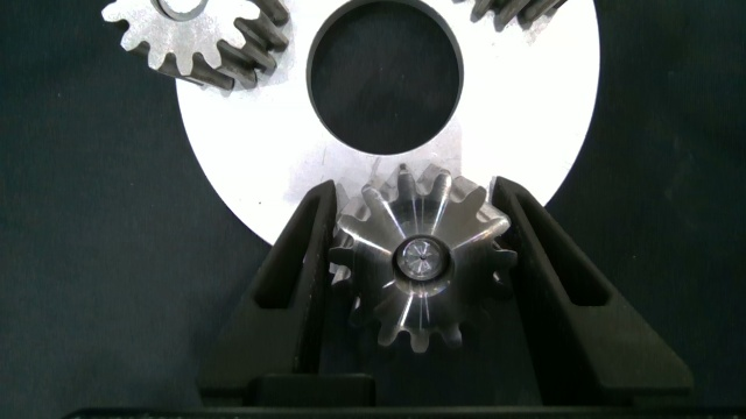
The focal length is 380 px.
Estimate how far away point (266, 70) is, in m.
0.12
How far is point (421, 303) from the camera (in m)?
0.10
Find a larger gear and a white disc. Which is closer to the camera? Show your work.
Larger gear: at (421, 262), depth ≈ 9.5 cm
White disc: at (258, 163), depth ≈ 12.7 cm
Depths: 9.5 < 12.7
Closer to the camera: larger gear
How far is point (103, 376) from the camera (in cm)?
15.1
